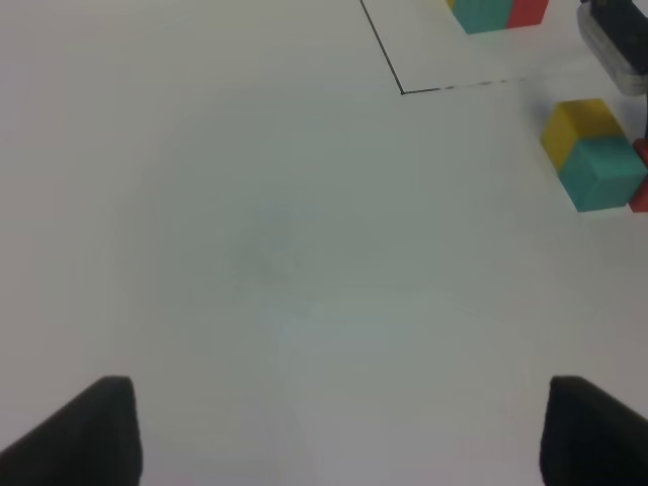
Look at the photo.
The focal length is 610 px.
1. What's the distance to the point at (203,361) from the camera position in centimetres?
38.4
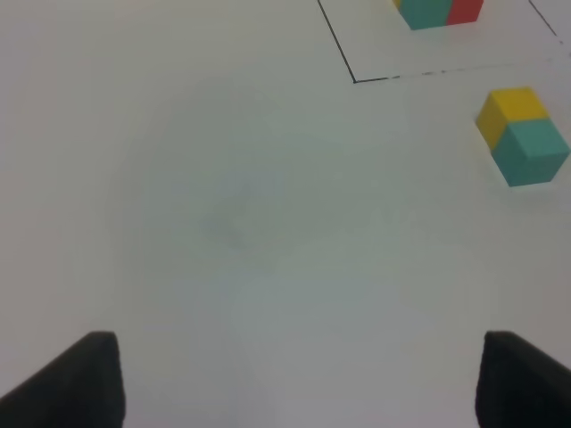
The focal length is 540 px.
2. What's the distance to the point at (348,99) from the camera position in centimetres?
52.4
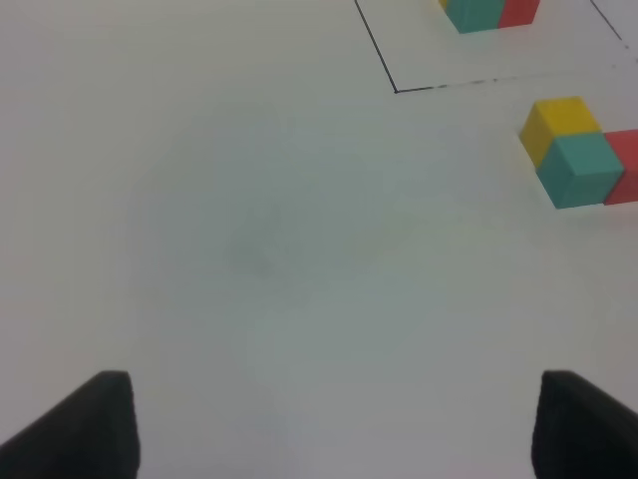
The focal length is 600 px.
3. What's the distance to the point at (186,328) from the camera position in centimetres?
39.5
